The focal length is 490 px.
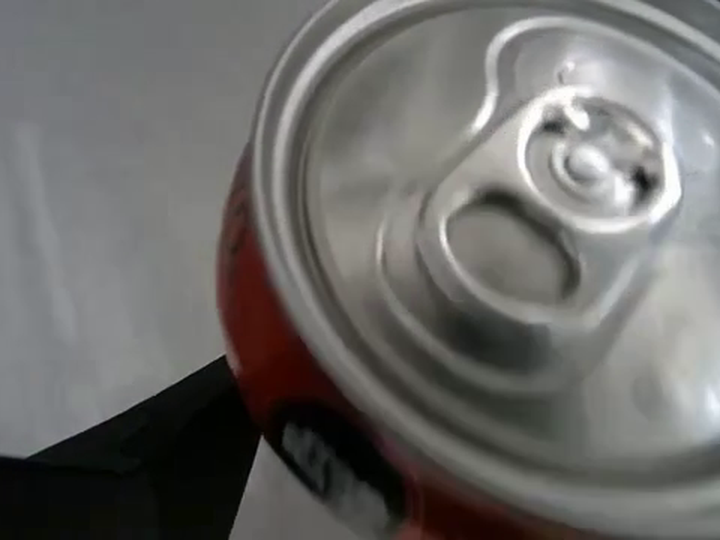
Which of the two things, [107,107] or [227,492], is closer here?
[227,492]

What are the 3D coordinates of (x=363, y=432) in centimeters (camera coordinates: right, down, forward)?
(0.1, 2.2, 6.7)

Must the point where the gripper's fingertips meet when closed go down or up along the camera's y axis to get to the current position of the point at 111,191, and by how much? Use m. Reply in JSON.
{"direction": "up", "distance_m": 0.049}

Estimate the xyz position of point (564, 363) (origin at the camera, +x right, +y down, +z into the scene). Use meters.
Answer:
(0.034, 0.015, 0.079)

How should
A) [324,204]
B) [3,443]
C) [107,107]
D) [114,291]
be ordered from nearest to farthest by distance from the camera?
[324,204] < [3,443] < [114,291] < [107,107]

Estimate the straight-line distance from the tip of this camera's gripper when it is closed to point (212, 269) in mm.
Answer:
87

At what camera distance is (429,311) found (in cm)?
8.1

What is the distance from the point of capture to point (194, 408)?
0.07 meters

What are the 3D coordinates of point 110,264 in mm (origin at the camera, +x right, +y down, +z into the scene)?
(-85, -2, 164)

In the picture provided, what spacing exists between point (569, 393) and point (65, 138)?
0.20m

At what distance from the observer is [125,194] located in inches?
7.02

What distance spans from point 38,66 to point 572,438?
240 mm

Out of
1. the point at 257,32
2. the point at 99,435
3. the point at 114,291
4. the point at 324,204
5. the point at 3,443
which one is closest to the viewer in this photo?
the point at 99,435

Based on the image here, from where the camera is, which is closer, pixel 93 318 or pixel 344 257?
pixel 344 257

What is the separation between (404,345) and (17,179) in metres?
0.17

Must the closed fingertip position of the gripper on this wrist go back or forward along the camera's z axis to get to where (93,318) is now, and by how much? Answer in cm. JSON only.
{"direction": "forward", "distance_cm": 4.6}

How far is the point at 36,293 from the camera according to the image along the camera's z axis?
0.16 meters

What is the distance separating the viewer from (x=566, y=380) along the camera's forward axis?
78 millimetres

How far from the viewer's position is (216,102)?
8.04 inches

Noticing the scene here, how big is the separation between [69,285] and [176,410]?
11.3cm

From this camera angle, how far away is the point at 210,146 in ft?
0.63

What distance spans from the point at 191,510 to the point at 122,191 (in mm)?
143

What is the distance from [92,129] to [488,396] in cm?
18.6

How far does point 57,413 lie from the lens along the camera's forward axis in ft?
0.46

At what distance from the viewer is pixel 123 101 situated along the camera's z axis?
0.20 metres

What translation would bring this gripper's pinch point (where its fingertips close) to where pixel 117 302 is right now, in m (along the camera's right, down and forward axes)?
(-0.090, -0.010, 0.049)

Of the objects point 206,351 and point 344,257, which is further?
point 206,351
